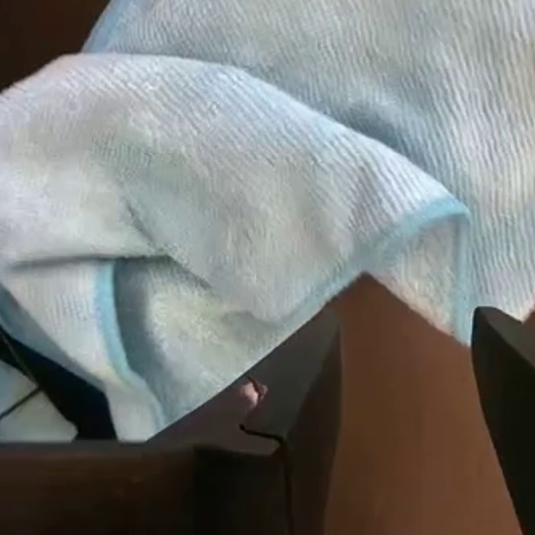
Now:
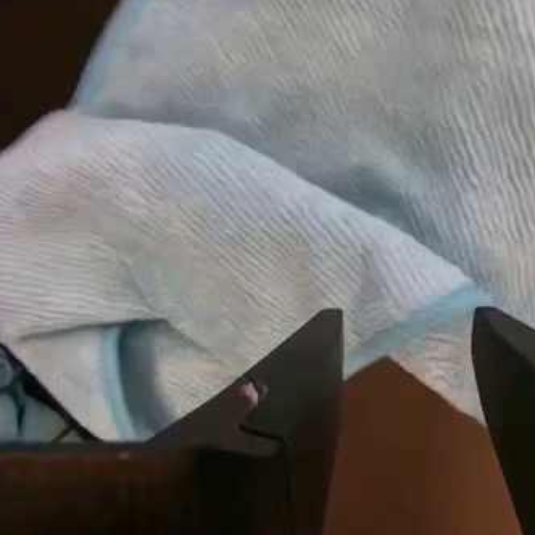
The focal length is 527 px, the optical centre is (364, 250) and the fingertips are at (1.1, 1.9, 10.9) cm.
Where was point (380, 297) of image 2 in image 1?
[378, 202]
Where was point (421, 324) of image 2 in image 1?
[410, 227]
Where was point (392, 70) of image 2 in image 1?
[387, 19]
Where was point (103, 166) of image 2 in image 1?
[122, 90]
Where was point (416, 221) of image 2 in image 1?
[404, 150]
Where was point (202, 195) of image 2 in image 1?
[216, 114]
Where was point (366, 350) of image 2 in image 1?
[356, 260]
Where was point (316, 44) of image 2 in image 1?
out of view
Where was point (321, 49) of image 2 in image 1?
[326, 2]
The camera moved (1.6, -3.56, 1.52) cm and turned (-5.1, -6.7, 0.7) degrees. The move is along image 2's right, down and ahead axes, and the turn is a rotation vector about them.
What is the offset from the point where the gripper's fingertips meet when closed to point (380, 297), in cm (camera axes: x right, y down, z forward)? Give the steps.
Match in image 1: (378, 202)
Lens distortion: small
With the camera's turn undone = (378, 202) rotated by (5.1, 6.7, -0.7) degrees = (440, 153)
Shift in y = 153 - 297 = -144 px
Pixels from centre = 153 - 250 = -97 px
Depth = (focal length * move down - pixels from centre * move ahead) / shift = (527 * (-3.56) - (-97) * 1.52) / (-144) = (-1876.12 - (-147.44)) / (-144) = -1728.68 / (-144) = 12.0 cm
Right of the camera = (x - centre x) * depth / focal length = (380 - 364) * 12.0 / 527 = 0.4 cm
Down from the camera = (y - centre y) * depth / focal length = (297 - 250) * 12.0 / 527 = 1.1 cm
Offset = (right, down, depth) - fingertips = (0.4, 1.1, 12.0) - (1.1, 1.9, 10.9) = (-0.7, -0.8, 1.1) cm
Is that point where the fingertips would close? maybe
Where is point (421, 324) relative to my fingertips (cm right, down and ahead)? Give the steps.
Match in image 1: (410, 227)
Lens distortion: small
With the camera's turn undone = (410, 227) rotated by (5.1, 6.7, -0.7) degrees = (473, 178)
Shift in y = 178 - 324 = -146 px
Pixels from centre = 178 - 250 = -72 px
Depth = (focal length * move down - pixels from centre * move ahead) / shift = (527 * (-3.56) - (-72) * 1.52) / (-146) = (-1876.12 - (-109.44)) / (-146) = -1766.68 / (-146) = 12.1 cm
Right of the camera = (x - centre x) * depth / focal length = (421 - 364) * 12.1 / 527 = 1.3 cm
Down from the camera = (y - centre y) * depth / focal length = (324 - 250) * 12.1 / 527 = 1.7 cm
Offset = (right, down, depth) - fingertips = (1.3, 1.7, 12.1) - (1.1, 1.9, 10.9) = (0.2, -0.2, 1.2) cm
Is that point where the fingertips would close? maybe
